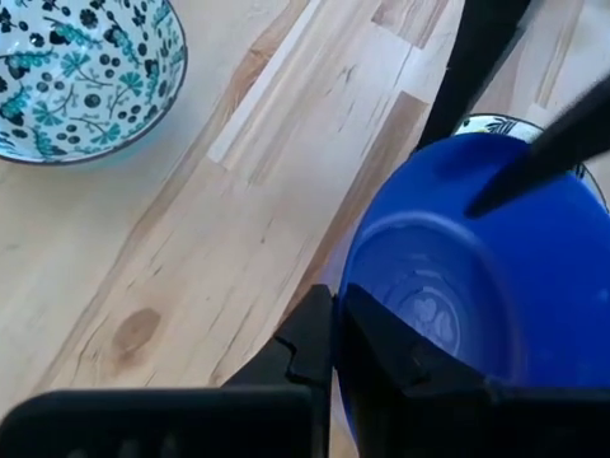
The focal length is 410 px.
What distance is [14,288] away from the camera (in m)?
0.219

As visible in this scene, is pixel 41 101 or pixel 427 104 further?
pixel 427 104

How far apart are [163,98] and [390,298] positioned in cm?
16.0

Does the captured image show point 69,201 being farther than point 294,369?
Yes

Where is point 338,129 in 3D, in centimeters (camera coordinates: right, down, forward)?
(2.2, -6.5, 27.3)

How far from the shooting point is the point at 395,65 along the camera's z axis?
29.3cm

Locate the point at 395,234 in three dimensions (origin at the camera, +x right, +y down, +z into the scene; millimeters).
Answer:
(32, 2, 146)

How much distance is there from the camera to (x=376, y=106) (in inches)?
11.10

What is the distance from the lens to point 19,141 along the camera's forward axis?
0.215 m

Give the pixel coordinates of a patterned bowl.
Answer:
(494, 125)

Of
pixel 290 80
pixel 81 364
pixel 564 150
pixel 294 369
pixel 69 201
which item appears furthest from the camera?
pixel 290 80

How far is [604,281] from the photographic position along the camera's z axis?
0.144 m

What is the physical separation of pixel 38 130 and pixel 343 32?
204mm

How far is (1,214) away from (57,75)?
8.6 centimetres

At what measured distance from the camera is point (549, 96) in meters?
0.306

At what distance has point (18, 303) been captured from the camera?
0.217 meters

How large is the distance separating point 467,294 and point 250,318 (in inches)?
4.86

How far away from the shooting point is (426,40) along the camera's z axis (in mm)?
302
